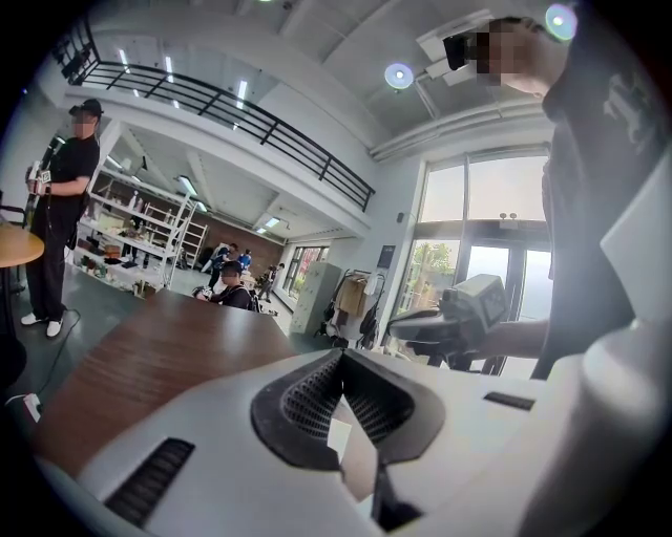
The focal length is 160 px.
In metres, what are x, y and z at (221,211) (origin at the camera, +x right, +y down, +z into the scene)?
(-4.834, -2.369, 5.423)

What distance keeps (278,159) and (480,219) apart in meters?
3.432

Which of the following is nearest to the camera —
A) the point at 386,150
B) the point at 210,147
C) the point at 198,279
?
the point at 210,147

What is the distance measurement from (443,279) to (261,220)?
5.193 meters

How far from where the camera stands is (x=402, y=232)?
9.209 feet

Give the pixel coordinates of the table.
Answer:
(159, 351)

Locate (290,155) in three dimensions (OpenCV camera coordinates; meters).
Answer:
(-0.901, -2.098, 2.503)

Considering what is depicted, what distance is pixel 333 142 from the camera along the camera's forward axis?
10.070 feet

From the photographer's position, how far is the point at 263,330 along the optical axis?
0.849m

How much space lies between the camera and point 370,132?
3455 millimetres

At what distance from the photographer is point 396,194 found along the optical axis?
3.191 metres

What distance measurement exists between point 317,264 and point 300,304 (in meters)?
1.103

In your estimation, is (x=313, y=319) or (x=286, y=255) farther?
(x=286, y=255)

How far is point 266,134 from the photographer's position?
7.218 ft

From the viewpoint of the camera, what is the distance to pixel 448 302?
0.747 feet

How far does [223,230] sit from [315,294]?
519.4cm

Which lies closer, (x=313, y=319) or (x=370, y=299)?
(x=370, y=299)

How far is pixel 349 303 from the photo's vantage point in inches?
113.47
